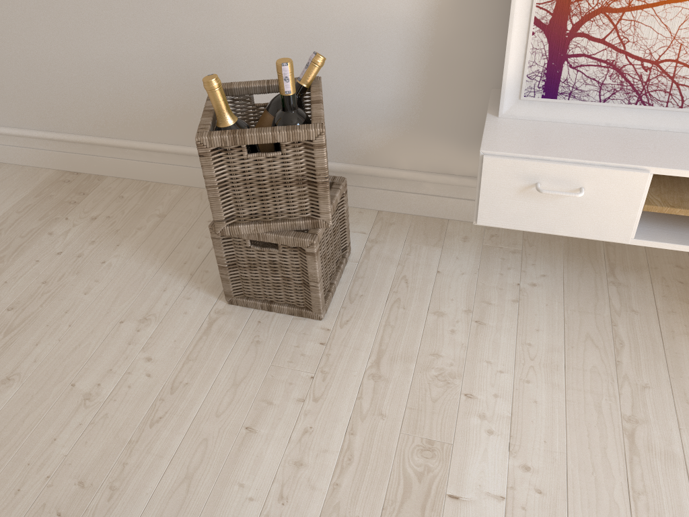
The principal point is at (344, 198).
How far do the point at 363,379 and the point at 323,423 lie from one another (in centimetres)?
14

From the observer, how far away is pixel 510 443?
4.03 feet

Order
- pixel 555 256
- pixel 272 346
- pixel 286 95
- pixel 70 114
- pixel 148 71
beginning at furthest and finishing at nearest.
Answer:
pixel 70 114
pixel 148 71
pixel 555 256
pixel 272 346
pixel 286 95

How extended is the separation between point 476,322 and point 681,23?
2.68 feet

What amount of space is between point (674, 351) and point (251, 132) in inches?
43.4

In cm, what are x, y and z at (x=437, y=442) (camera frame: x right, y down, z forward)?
(19, 51, 124)

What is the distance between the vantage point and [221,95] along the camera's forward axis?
1.26m

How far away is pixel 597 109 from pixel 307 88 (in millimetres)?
681

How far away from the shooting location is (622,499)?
3.68ft

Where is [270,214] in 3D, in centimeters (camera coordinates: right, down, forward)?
(-17, 4, 139)

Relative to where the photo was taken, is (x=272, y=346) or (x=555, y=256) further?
(x=555, y=256)

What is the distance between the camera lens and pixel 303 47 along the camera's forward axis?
65.4 inches

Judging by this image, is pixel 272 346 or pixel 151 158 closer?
pixel 272 346

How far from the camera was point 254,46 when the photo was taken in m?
1.70

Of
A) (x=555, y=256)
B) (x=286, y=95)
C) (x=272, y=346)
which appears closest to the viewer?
(x=286, y=95)

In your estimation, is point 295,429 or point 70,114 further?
point 70,114

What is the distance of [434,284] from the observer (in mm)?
1617

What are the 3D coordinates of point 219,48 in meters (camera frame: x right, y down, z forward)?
(-0.37, -0.44, 1.74)

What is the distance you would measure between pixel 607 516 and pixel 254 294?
0.92 metres

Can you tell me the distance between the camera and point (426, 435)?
4.10 feet

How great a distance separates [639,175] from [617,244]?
0.53 metres

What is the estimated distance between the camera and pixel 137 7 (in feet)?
5.69

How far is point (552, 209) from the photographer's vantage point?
135cm
